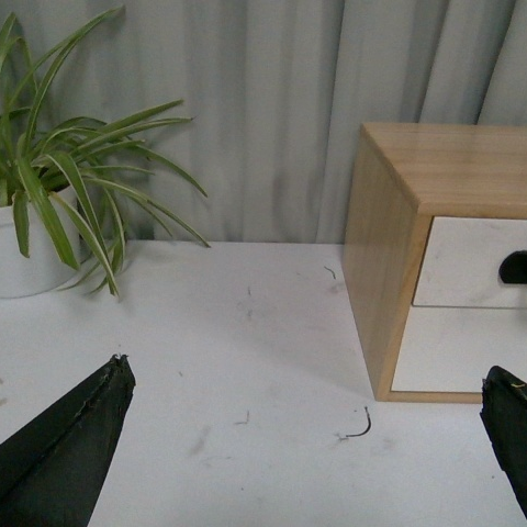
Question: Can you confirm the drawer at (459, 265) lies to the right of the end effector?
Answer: yep

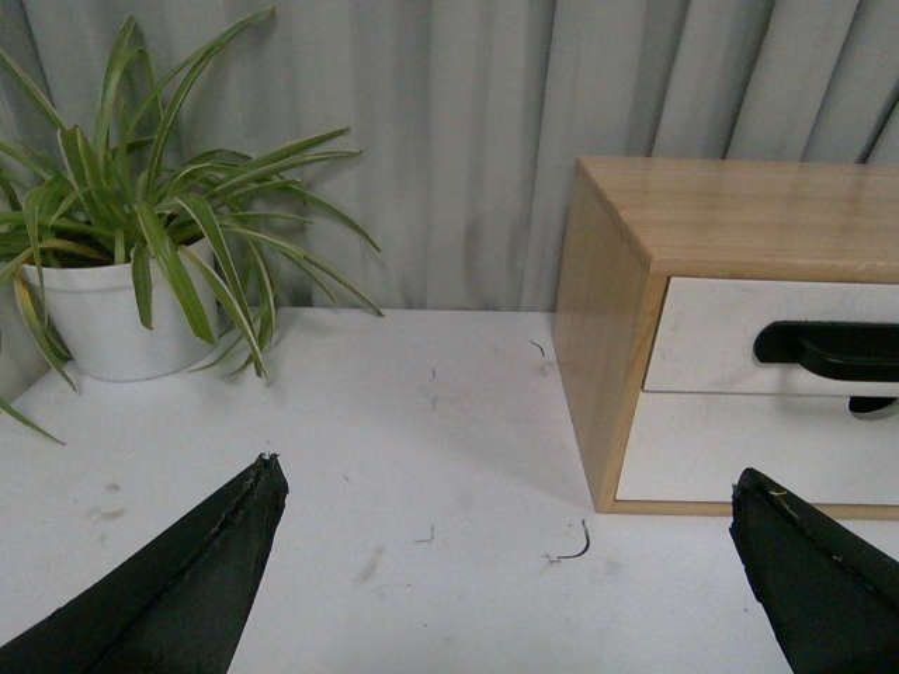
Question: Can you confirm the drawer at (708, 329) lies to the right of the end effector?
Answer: yep

